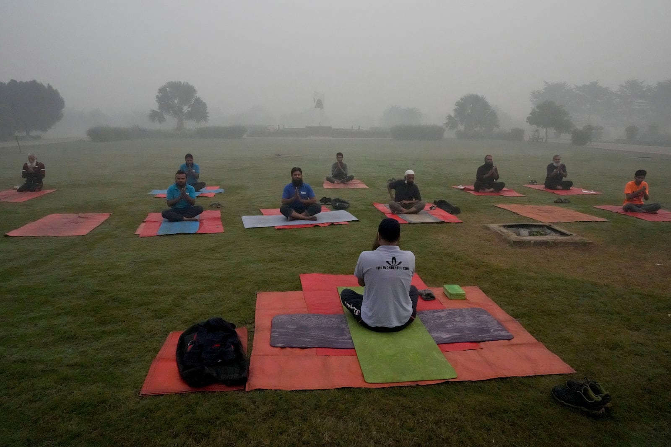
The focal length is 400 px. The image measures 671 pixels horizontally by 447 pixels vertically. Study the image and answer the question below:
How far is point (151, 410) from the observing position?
333cm

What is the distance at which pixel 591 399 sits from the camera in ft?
11.0

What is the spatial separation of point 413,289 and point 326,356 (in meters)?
1.37

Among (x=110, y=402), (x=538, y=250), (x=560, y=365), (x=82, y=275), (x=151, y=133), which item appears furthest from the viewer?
(x=151, y=133)

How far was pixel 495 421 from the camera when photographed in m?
3.29

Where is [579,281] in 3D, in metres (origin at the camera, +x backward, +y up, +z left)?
(-6.08, -0.88, -3.71)

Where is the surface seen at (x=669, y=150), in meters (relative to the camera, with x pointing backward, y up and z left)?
(-39.25, 7.20, -32.76)

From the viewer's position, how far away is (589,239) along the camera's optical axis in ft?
26.4

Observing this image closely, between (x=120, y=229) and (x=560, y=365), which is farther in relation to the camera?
(x=120, y=229)

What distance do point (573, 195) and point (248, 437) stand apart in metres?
13.2

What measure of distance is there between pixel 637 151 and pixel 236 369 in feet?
150

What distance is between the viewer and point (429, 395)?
3574mm

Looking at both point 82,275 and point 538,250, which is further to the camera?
point 538,250

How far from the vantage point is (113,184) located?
14.5m

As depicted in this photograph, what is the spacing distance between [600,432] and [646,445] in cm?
30

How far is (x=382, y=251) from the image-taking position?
14.0ft

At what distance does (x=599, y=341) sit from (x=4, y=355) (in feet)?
20.6

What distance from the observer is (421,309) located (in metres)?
5.09

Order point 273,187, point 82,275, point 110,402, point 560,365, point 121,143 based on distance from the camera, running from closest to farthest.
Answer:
point 110,402 < point 560,365 < point 82,275 < point 273,187 < point 121,143

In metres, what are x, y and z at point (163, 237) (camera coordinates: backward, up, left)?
(-8.14, -0.28, 3.50)

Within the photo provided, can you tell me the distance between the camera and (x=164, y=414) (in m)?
3.29

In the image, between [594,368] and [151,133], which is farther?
[151,133]

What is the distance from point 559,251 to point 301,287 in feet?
16.4
